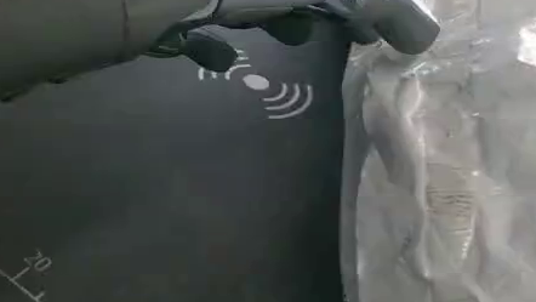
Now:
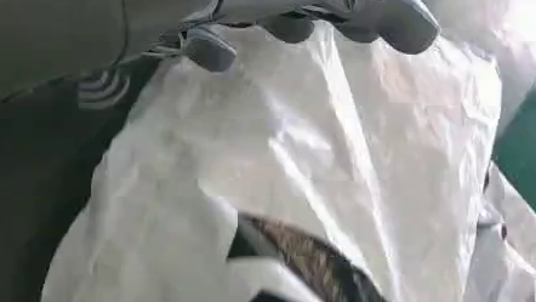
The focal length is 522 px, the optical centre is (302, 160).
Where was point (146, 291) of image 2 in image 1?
[525, 203]
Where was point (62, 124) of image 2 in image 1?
[262, 137]
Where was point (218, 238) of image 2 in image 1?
out of view
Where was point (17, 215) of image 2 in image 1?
[254, 233]
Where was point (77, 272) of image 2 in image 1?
[403, 216]
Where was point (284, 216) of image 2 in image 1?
out of view
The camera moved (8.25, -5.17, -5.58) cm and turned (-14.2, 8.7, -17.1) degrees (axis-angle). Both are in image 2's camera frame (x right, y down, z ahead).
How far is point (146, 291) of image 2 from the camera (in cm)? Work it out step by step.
Same point in image 1: (525, 203)
Lens distortion: small
Corrected for the turn = (525, 203) rotated by (14.2, -8.7, 17.1) degrees = (434, 125)
Disparity in x = 434 - 146 = 288 px
Pixels from centre = 434 - 302 = 132 px
Depth = (focal length * move right - pixels from centre * move ahead) / disparity = (522 * 8.25 - 132 * (-5.58)) / 288 = (4306.5 - (-736.56)) / 288 = 5043.06 / 288 = 17.5 cm
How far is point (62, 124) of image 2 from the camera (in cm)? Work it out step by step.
Same point in image 1: (262, 137)
Lens distortion: small
Corrected for the turn = (262, 137) rotated by (14.2, -8.7, 17.1) degrees = (207, -21)
Disparity in x = 207 - 62 = 145 px
Pixels from centre = 207 - 302 = -95 px
Depth = (focal length * move right - pixels from centre * move ahead) / disparity = (522 * 8.25 - (-95) * (-5.58)) / 145 = (4306.5 - 530.1) / 145 = 3776.4 / 145 = 26.0 cm
